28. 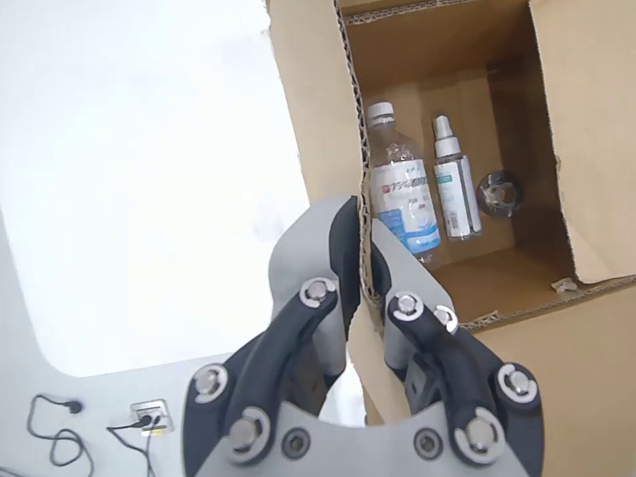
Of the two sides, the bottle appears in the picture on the right.
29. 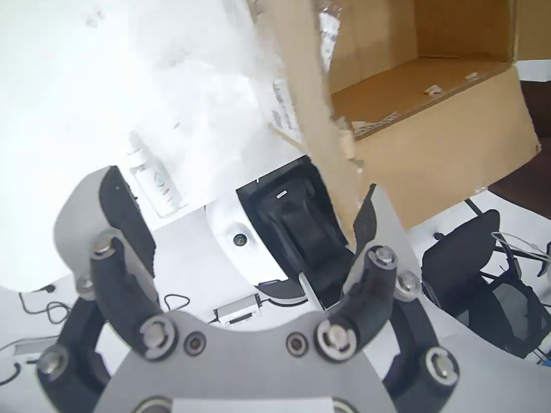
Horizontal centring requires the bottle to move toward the right.
